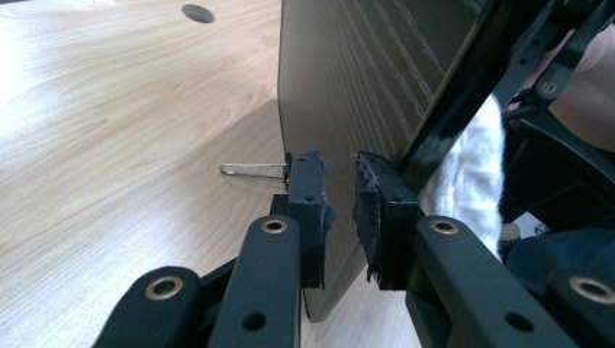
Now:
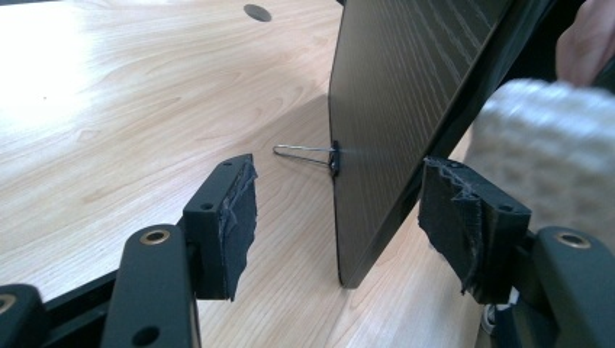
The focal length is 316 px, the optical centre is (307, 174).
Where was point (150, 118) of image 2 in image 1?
[69, 147]
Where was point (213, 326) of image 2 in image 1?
out of view
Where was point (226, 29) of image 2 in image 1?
[162, 35]
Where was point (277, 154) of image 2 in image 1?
[225, 173]
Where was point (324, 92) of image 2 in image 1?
[274, 96]
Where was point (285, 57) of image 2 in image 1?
[230, 61]
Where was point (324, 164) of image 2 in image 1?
[278, 179]
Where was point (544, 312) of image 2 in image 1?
on the gripper
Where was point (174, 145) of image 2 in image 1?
[101, 178]
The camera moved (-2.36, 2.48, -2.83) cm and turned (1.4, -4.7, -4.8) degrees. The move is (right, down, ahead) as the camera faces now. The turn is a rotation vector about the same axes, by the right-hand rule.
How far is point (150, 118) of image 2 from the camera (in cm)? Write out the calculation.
Same point in image 1: (69, 147)
Lens distortion: small
Without the rotation = (69, 147) rotated by (-1.4, 4.7, 4.8) degrees = (110, 138)
Shift in x = 110 − 150 = -40 px
Pixels from centre = 110 − 307 = -197 px
Depth = (focal length × move right − pixels from centre × move ahead) ÷ shift = (316 × (-2.36) − (-197) × (-2.83)) ÷ (-40) = (-745.76 − 557.51) ÷ (-40) = -1303.27 ÷ (-40) = 32.6 cm
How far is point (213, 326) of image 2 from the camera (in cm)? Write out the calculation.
Same point in image 1: out of view, so can't triangulate
Depth ≈ 23.7 cm
